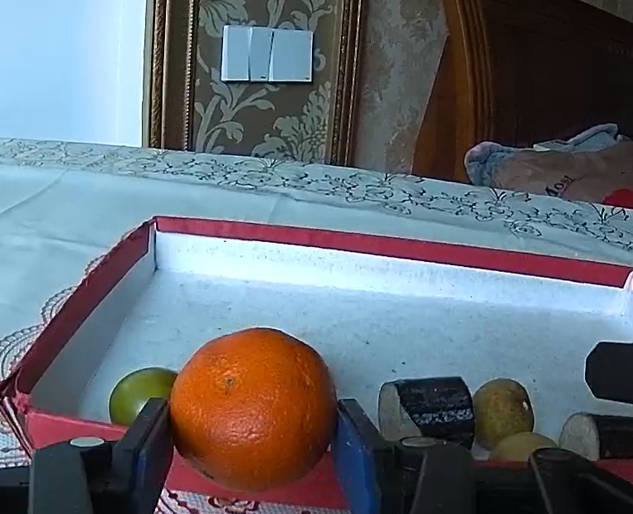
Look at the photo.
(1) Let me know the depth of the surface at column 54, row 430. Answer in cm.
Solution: Depth: 19.0 cm.
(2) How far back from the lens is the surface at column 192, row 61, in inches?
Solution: The depth is 36.0 in.
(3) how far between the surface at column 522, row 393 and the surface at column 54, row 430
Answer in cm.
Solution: Looks like 18.5 cm.
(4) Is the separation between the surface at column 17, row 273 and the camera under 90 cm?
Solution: yes
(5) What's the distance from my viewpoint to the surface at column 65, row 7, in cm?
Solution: About 80.8 cm.
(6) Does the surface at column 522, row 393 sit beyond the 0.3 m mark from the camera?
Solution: no
